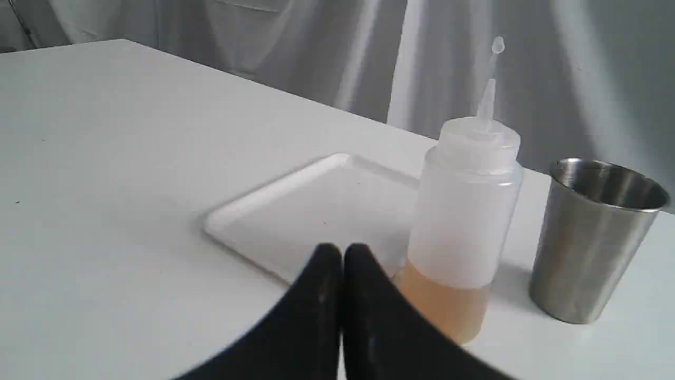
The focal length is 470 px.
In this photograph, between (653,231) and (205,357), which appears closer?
(205,357)

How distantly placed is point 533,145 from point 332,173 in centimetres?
64.2

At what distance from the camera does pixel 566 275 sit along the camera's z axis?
1.285ft

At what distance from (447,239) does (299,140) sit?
1.375 feet

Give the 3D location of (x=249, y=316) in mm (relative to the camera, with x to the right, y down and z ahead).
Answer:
(-70, 109, 374)

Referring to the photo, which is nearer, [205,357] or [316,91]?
[205,357]

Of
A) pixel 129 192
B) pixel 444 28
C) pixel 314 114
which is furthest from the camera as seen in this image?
pixel 444 28

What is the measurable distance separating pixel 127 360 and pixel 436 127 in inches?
39.17

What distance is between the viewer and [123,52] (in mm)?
979

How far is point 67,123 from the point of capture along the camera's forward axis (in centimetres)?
63.9

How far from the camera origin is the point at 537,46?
995 millimetres

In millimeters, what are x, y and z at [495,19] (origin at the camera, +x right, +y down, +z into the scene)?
(340, -343, 1025)

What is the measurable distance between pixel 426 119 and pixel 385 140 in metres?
0.477

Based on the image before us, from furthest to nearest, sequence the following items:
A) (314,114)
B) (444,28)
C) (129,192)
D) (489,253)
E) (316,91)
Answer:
(316,91) > (444,28) > (314,114) > (129,192) > (489,253)

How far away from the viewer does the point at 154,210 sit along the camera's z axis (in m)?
0.485

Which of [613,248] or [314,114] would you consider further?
[314,114]

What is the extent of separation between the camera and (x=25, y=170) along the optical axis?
1.705ft

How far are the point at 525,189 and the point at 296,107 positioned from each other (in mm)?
405

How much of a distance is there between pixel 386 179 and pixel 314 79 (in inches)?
30.92

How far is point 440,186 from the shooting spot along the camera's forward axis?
12.47 inches

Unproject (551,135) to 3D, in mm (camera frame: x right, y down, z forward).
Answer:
(469, -95, 1043)

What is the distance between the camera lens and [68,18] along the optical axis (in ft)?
5.098

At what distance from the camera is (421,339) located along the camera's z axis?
0.076 meters
